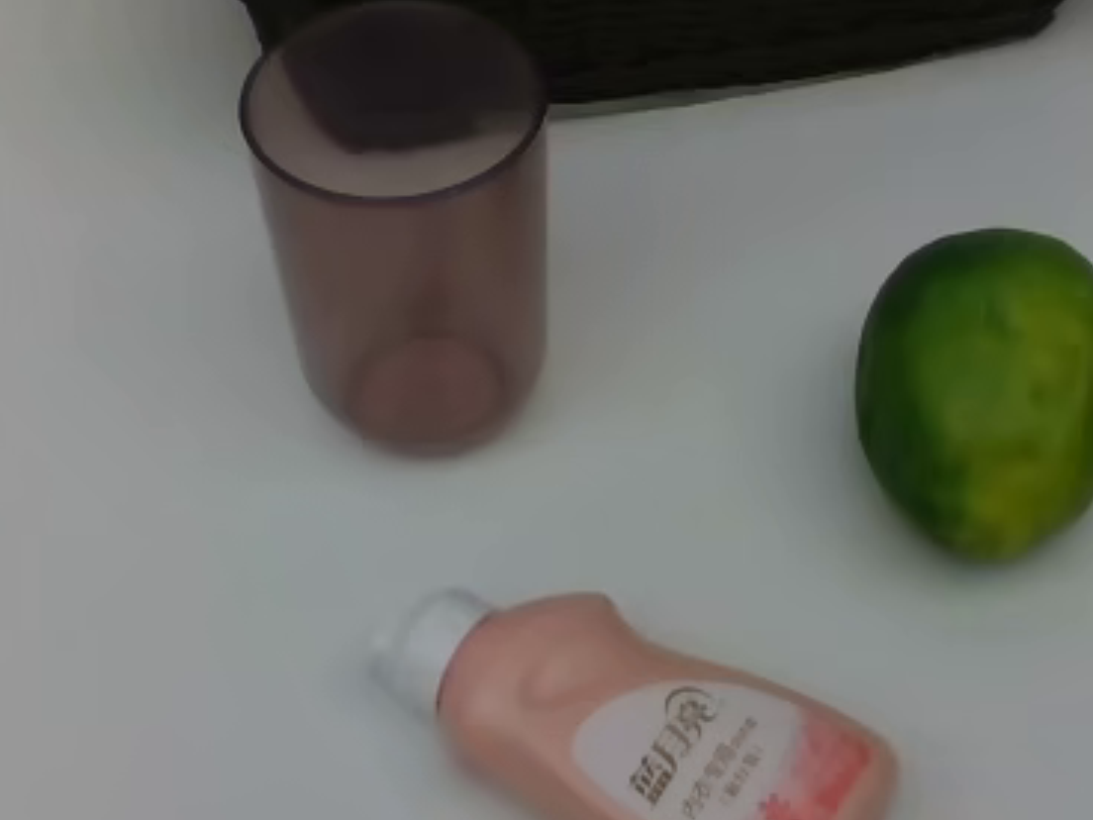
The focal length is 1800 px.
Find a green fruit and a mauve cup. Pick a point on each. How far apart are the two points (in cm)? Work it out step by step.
Green fruit: pixel (990, 360), depth ≈ 41.0 cm
Mauve cup: pixel (390, 123), depth ≈ 43.4 cm
Gap in the image plane ≈ 15.1 cm
Depth gap = 43.4 - 41.0 = 2.4 cm
Total distance = √(gap in the image plane² + depth gap²) = √(15.1² + 2.4²) = 15.3 cm
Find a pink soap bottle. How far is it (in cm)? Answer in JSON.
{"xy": [708, 782], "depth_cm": 37.4}
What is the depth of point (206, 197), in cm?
52.2
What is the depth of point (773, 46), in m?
0.534
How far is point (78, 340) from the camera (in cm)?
48.9
